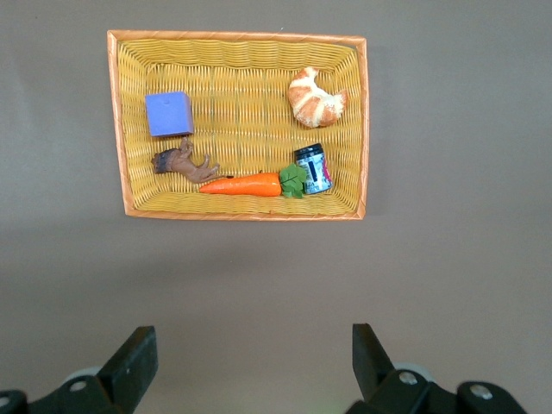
[request] I need the width of the basket.
[reply] It measures about 15.6 in.
[request] Compute the depth of the golden croissant in camera coordinates.
[reply] Its depth is about 21.0 in.
